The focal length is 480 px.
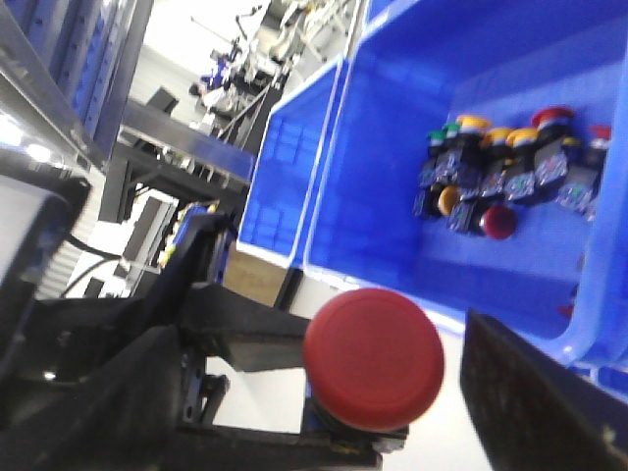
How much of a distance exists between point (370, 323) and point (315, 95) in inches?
30.81

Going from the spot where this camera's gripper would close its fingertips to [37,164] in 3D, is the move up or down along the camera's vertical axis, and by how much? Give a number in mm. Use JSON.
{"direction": "up", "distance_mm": 53}

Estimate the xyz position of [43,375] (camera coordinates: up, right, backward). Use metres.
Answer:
(-0.051, -0.090, -0.163)

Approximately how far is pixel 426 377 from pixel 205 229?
0.131 m

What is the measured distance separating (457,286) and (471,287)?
2.4cm

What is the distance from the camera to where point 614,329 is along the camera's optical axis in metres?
0.235

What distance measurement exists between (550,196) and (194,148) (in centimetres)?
76.8

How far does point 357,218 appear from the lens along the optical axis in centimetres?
64.0

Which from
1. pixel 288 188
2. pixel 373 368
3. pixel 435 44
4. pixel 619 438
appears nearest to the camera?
pixel 619 438

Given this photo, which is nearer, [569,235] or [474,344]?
[474,344]

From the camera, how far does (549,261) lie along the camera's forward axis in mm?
467

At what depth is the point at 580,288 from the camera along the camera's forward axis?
0.241 metres

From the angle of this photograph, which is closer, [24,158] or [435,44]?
[24,158]

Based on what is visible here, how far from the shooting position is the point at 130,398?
3.48 inches

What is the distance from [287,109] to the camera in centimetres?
100.7

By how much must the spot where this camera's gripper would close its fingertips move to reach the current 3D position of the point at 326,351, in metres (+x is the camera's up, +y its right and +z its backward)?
(-0.001, 0.001, -0.009)

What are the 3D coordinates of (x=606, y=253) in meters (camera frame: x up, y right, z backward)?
(-0.014, 0.142, -0.233)

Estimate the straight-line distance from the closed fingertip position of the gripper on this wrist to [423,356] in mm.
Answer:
28

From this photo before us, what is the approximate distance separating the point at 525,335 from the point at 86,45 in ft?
2.087

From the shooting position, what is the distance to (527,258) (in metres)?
0.492

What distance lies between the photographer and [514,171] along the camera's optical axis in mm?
500

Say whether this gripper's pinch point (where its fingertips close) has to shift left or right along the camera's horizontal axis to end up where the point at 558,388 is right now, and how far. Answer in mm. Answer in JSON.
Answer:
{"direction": "right", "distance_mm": 38}

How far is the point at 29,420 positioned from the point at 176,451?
0.091 meters

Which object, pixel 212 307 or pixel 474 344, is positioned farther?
pixel 212 307

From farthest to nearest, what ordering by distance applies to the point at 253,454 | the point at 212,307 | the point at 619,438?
the point at 212,307 > the point at 253,454 > the point at 619,438

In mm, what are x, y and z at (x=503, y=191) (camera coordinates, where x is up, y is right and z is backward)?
(34, 204, -514)

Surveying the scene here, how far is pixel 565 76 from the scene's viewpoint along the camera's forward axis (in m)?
0.505
